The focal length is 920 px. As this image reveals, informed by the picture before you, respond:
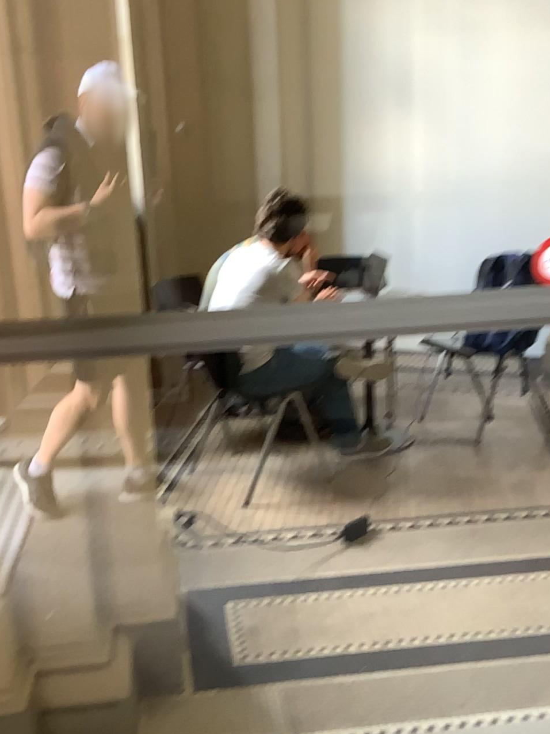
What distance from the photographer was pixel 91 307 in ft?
7.36

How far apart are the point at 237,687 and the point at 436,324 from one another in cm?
135

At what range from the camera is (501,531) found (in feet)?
11.7

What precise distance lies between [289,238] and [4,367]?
203cm

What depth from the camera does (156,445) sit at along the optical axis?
4473 millimetres

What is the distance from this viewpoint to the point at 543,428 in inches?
184

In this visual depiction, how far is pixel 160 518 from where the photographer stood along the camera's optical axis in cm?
297

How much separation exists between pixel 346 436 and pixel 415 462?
344 millimetres

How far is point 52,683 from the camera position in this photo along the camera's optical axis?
229 cm

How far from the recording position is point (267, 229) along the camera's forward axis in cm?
397

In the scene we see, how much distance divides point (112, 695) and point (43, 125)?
4.64 ft

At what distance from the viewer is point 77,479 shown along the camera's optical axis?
2362 millimetres

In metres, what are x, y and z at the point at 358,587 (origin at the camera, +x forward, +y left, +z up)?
(3.18, -0.29, -0.77)

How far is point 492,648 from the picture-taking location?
276cm

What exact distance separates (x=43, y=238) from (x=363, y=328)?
0.81 metres

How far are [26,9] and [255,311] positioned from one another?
871 millimetres

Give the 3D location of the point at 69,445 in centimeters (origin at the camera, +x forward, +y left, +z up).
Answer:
(231, 52, -20)

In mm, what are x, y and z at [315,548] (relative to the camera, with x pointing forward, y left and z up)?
(3466, -154, -690)
